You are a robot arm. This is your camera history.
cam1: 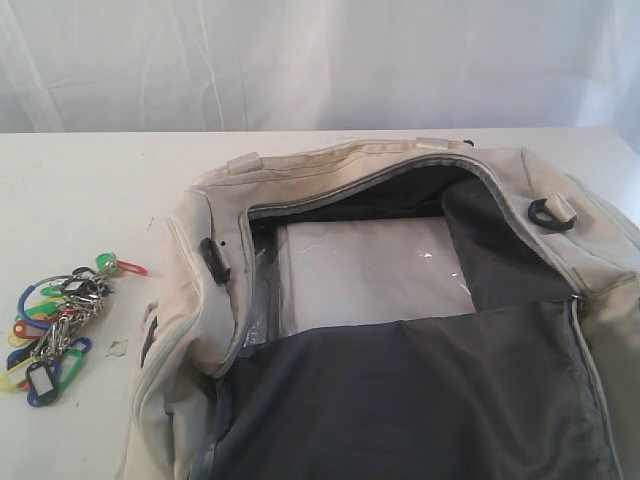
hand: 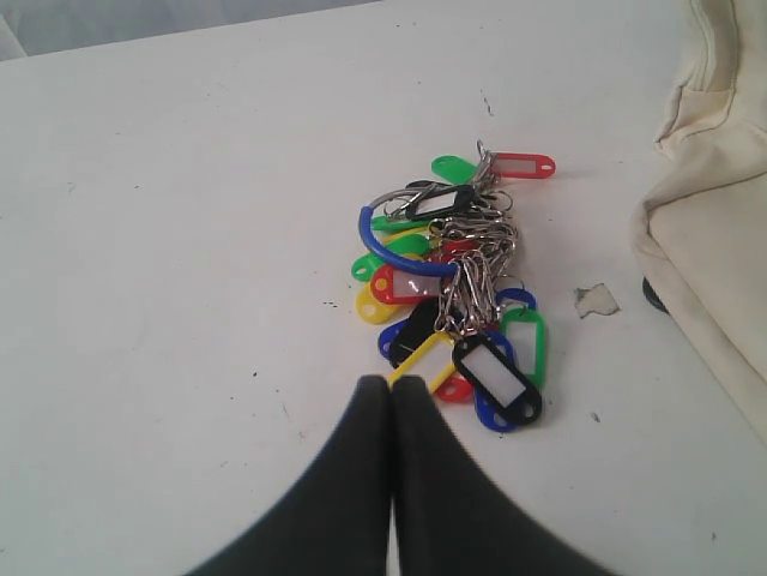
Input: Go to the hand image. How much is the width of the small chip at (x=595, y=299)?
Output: approx. 0.8 inches
